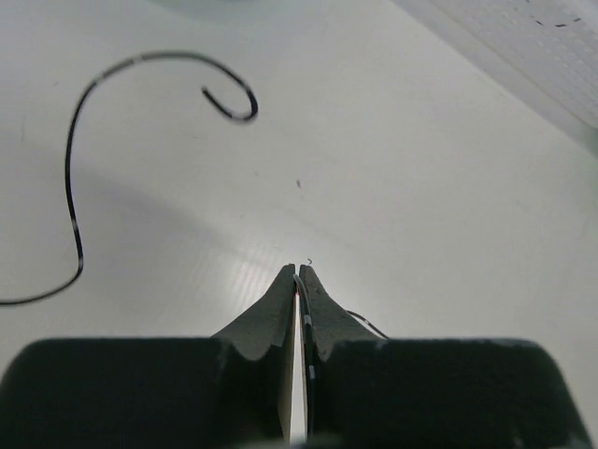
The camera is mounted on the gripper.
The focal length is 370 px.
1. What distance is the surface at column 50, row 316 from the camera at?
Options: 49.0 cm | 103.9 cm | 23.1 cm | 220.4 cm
23.1 cm
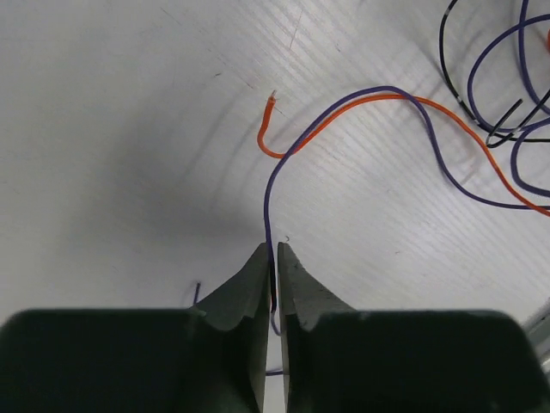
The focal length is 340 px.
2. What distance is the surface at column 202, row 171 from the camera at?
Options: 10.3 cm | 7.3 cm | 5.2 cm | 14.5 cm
14.5 cm
